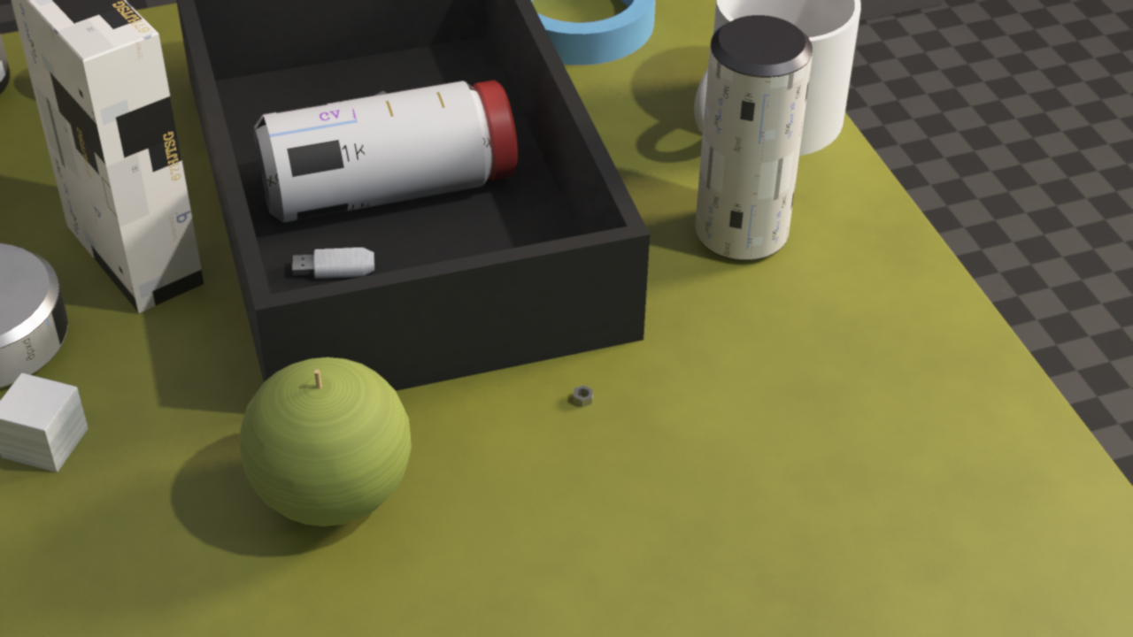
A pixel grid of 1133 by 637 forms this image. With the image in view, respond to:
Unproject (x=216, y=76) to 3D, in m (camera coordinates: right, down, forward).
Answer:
(-0.219, -0.151, 1.082)

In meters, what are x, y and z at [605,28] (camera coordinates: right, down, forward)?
(0.024, -0.183, 1.093)

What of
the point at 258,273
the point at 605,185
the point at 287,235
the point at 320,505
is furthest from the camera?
the point at 287,235

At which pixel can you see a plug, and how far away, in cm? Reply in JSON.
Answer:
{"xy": [335, 263], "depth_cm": 94.8}

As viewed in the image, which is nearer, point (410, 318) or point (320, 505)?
point (320, 505)

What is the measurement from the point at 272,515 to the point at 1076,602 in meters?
0.38

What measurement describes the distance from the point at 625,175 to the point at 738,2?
129 millimetres

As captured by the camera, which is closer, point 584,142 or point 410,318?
point 410,318

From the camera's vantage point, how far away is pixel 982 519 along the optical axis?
839 mm

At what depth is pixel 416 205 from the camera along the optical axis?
1.00 meters

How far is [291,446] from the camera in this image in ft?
2.57

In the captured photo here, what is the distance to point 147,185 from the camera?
0.89 metres

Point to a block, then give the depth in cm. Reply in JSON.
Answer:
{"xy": [41, 422], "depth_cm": 83.6}

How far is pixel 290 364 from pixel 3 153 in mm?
290

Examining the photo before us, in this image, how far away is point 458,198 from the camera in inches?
39.53

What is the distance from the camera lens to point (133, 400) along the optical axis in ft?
2.92

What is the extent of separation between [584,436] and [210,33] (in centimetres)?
37.5

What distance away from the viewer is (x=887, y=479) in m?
0.86

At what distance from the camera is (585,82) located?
1092 millimetres
